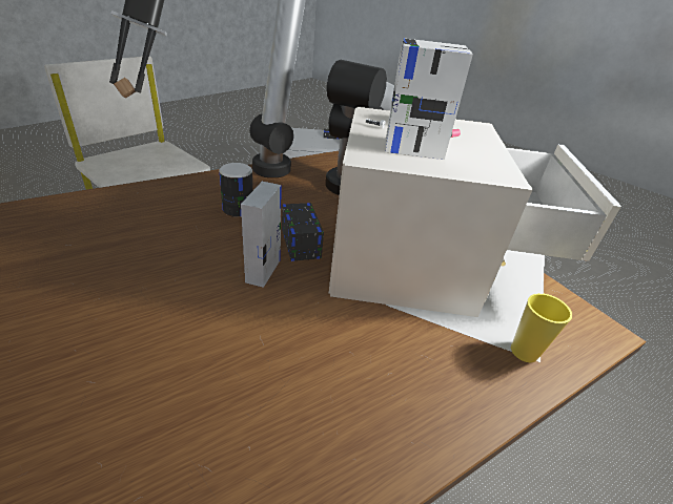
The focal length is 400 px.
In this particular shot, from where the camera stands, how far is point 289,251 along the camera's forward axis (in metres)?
0.84

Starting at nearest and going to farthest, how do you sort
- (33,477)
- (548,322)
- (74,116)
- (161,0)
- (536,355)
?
1. (33,477)
2. (548,322)
3. (536,355)
4. (161,0)
5. (74,116)

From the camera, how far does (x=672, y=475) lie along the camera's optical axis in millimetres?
1342

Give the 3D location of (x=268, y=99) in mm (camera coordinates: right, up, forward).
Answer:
(-176, 397, 1043)

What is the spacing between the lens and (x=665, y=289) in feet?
7.14

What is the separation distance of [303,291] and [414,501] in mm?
396

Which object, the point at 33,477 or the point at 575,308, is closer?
the point at 33,477

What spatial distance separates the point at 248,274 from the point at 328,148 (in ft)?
4.71

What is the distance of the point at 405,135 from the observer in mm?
642

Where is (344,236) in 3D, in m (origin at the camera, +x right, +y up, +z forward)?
(0.013, 0.026, 0.682)

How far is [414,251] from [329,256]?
0.771ft

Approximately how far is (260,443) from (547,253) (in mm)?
547

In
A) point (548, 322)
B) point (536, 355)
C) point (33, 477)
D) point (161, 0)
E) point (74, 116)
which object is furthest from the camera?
point (74, 116)

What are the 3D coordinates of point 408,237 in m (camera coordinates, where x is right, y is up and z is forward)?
(0.120, 0.024, 0.669)

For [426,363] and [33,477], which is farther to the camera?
[426,363]

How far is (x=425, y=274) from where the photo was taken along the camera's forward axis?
2.331 ft

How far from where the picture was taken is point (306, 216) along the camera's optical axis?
2.814ft

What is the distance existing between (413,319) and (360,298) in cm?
10.6

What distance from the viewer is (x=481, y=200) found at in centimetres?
61.5

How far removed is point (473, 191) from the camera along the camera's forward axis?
1.996ft

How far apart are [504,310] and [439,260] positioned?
0.654ft

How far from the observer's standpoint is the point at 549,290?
843mm
